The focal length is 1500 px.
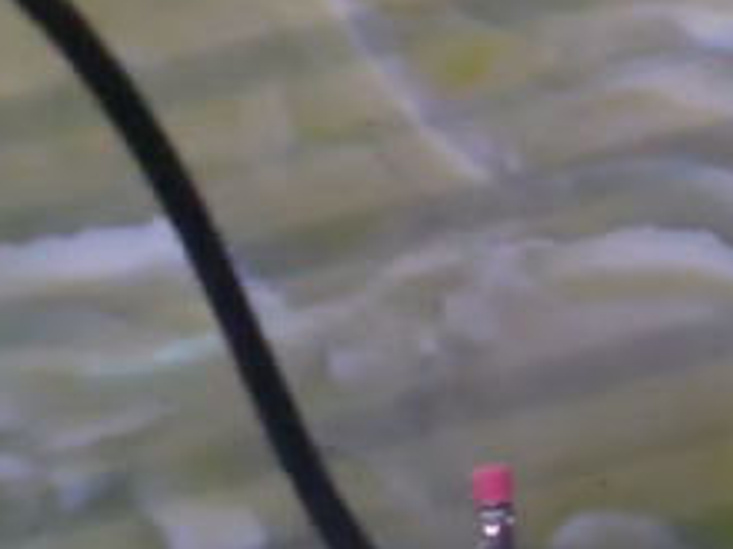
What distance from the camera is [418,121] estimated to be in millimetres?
310

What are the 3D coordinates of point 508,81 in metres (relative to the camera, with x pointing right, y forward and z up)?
(0.029, 0.308, 0.040)

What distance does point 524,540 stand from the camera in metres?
0.308

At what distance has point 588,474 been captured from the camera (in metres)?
0.308

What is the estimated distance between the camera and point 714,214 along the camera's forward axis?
30.6cm

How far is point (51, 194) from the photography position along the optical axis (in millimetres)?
313

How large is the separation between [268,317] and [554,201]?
0.208ft

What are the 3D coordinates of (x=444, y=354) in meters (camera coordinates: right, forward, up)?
(0.016, 0.309, -0.016)

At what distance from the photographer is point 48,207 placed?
313 millimetres

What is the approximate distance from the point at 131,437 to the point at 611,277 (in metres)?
0.103

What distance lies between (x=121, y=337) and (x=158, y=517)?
0.123 ft

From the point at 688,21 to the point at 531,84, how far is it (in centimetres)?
3.5

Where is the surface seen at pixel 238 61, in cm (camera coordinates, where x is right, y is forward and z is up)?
(-2.6, 31.1, 4.3)

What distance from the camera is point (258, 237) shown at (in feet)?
1.022

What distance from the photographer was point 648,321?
1.007 ft

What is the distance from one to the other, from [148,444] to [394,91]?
0.088 meters

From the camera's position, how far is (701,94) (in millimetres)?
306

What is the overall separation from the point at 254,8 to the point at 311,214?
4.3 centimetres
